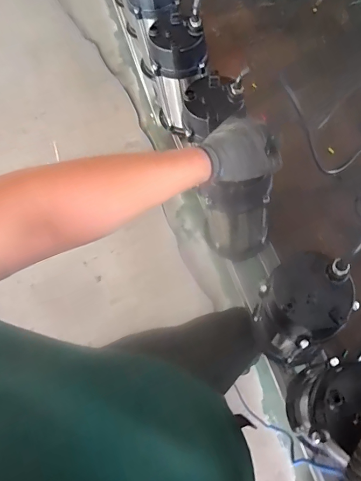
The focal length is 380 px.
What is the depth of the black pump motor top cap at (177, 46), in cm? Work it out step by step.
Edges: (178, 14), (178, 79)
Actual size ≈ 13.3 cm
Size in the image = 79 − 14 = 65 px
Distance = focal length × actual size / size in the image = 380 × 13.3 / 65 = 77.8 cm
